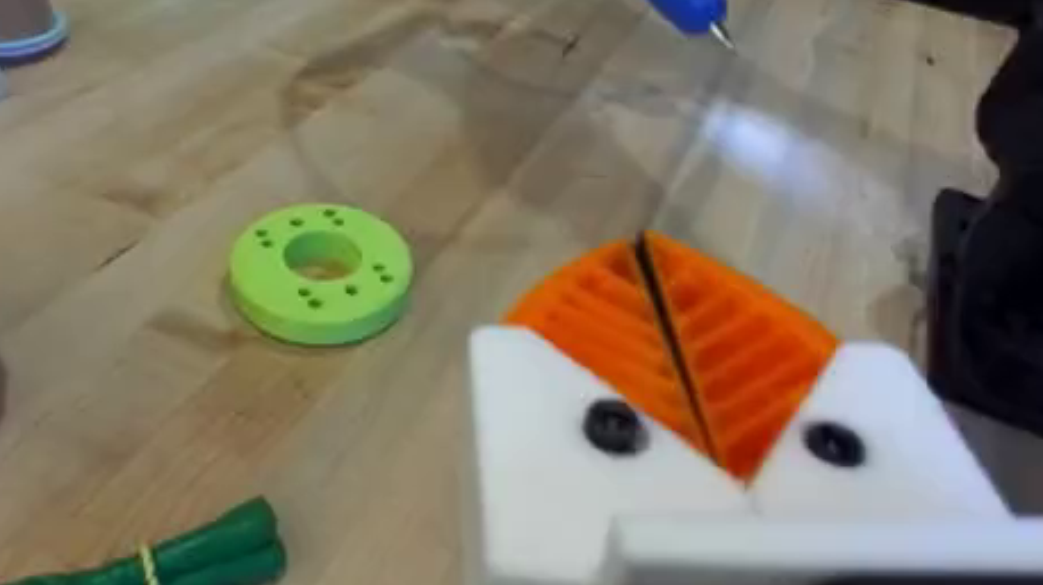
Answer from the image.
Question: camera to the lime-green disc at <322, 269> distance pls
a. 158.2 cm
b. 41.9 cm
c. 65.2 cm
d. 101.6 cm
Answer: b

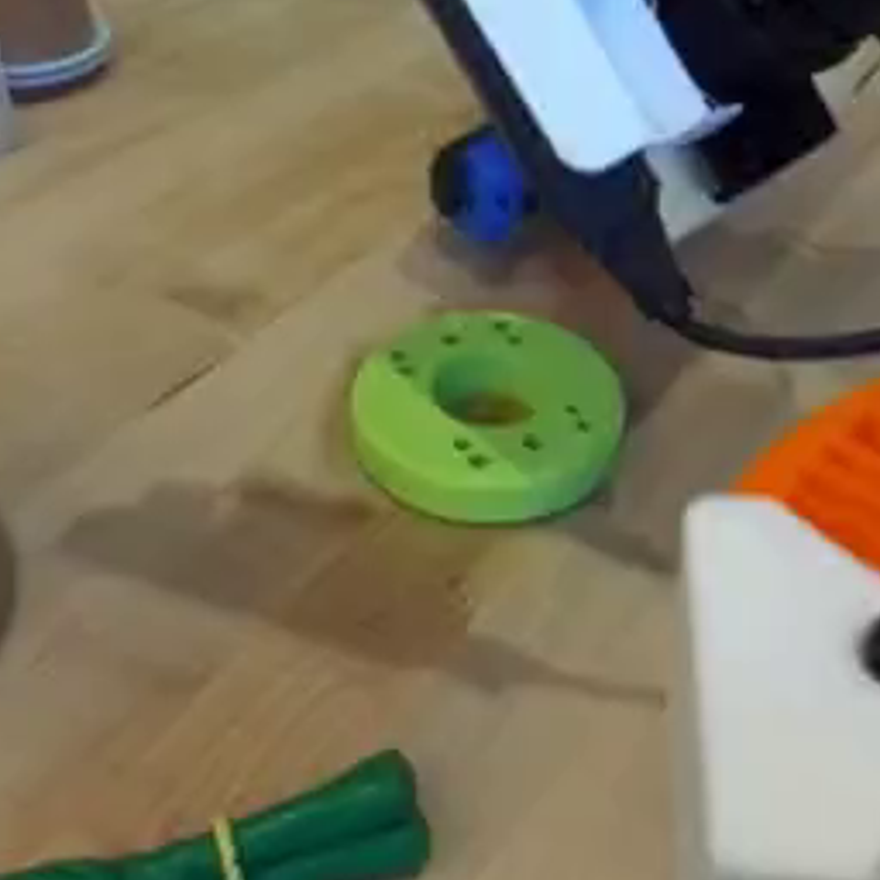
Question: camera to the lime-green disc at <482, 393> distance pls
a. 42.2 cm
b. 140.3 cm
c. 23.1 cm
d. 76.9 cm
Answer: a

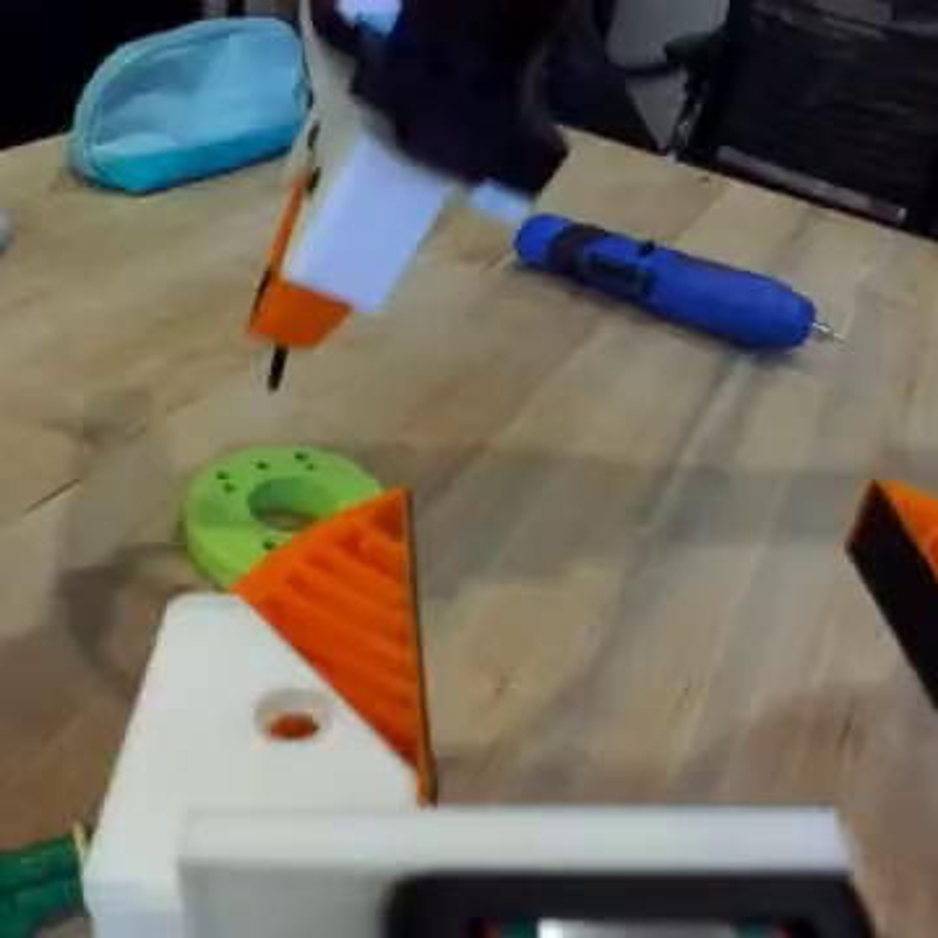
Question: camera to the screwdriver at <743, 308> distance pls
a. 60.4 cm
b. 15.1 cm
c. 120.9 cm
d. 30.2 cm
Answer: a

